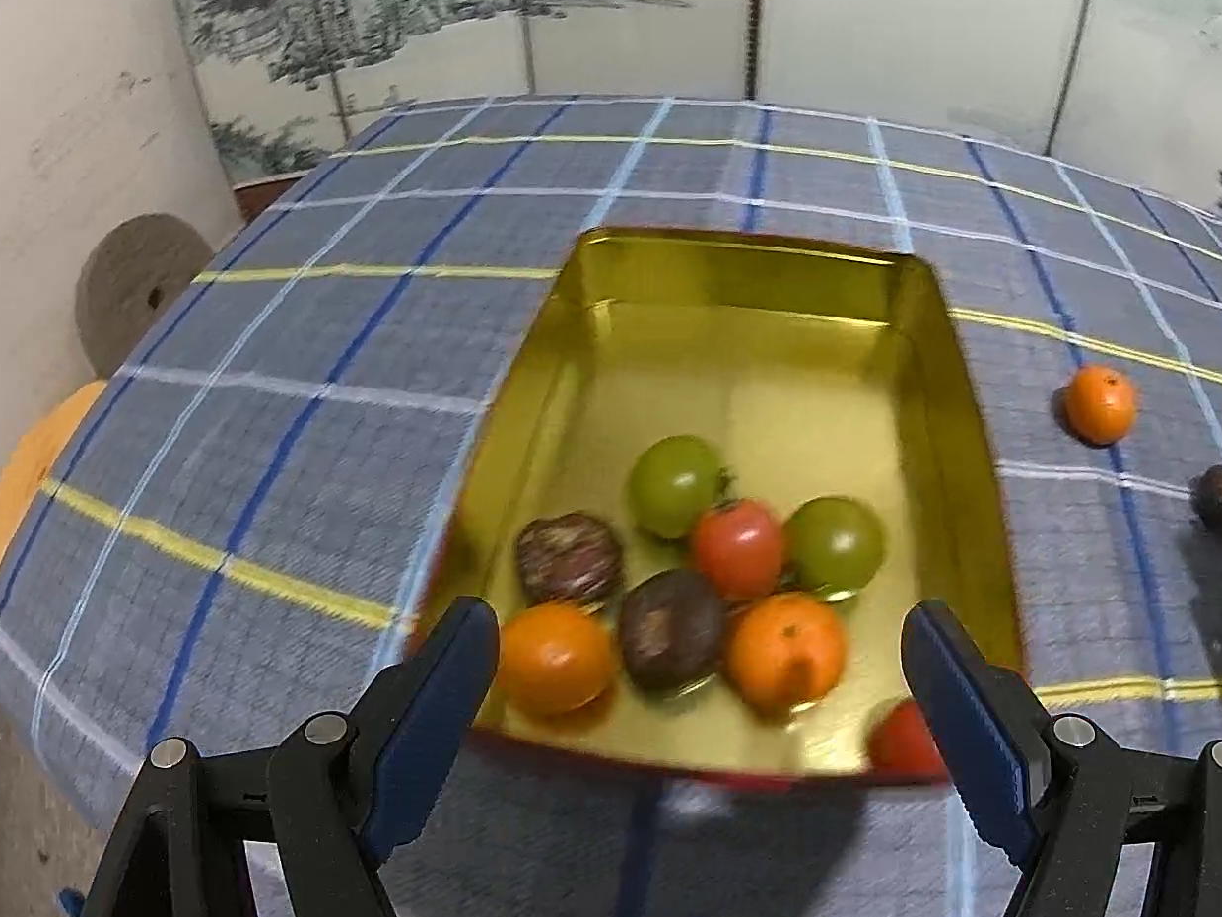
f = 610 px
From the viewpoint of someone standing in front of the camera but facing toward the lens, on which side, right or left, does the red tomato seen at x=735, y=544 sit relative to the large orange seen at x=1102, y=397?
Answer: right
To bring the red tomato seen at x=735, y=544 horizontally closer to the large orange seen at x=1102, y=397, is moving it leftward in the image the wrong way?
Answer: yes
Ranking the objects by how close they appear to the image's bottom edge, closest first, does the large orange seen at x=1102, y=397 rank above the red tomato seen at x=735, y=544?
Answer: no
